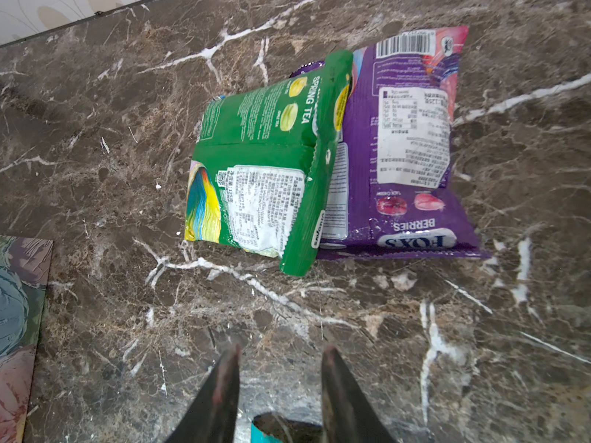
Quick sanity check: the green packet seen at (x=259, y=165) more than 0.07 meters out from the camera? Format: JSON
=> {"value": true}
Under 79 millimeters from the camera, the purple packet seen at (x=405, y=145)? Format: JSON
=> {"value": false}
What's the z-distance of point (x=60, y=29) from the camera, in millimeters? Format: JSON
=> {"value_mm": 356}
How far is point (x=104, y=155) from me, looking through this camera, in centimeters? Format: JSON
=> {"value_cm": 28.2}
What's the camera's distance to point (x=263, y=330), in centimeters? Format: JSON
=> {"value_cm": 20.1}
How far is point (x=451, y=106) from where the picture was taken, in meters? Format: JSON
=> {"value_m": 0.170}
